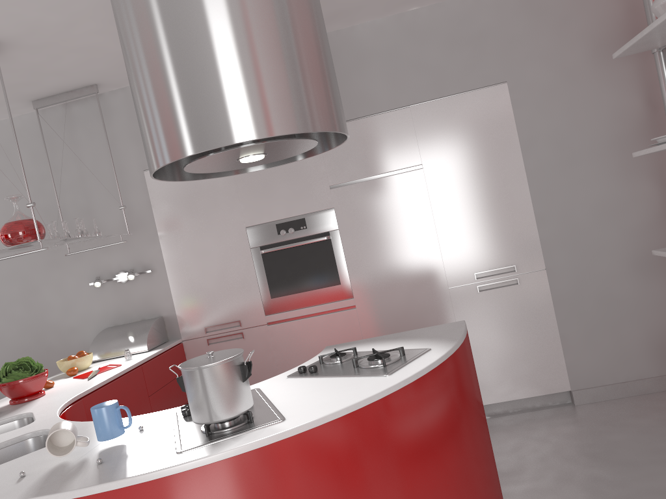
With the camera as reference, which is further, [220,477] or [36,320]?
[36,320]

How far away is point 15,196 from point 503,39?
2893mm

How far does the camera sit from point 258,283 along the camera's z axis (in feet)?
12.4

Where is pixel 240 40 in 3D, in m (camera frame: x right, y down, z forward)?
(-0.25, -0.56, 1.55)

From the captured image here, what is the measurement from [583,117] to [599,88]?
19cm

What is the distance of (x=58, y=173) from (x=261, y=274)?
1561mm

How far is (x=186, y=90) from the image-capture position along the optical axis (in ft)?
5.13

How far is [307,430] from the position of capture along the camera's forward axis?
1539 mm

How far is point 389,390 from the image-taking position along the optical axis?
5.58 feet

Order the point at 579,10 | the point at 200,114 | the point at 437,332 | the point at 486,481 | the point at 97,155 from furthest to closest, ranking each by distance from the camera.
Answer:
the point at 97,155, the point at 579,10, the point at 437,332, the point at 486,481, the point at 200,114

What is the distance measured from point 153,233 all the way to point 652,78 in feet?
10.7

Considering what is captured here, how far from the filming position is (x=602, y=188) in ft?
11.4

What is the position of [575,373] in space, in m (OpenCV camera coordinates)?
(1.49, 0.76, 3.56)

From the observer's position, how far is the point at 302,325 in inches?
148

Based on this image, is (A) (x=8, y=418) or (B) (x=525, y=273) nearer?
(A) (x=8, y=418)

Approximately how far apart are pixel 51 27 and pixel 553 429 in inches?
133

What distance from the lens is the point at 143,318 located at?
12.8 ft

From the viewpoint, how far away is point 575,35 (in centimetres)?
344

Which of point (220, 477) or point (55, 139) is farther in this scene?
point (55, 139)

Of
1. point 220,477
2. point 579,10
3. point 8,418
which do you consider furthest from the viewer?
point 579,10

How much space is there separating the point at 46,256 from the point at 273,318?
5.40 feet

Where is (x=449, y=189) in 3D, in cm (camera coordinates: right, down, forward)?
(72, -37, 359)

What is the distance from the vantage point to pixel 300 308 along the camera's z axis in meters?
3.76
